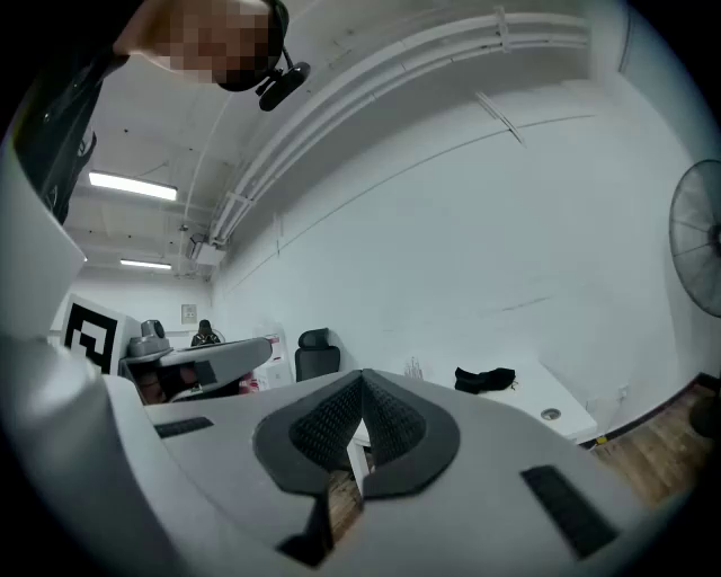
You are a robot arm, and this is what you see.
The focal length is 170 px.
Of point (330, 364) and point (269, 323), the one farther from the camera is point (269, 323).
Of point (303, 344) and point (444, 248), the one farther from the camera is point (303, 344).
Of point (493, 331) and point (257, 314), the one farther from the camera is point (257, 314).
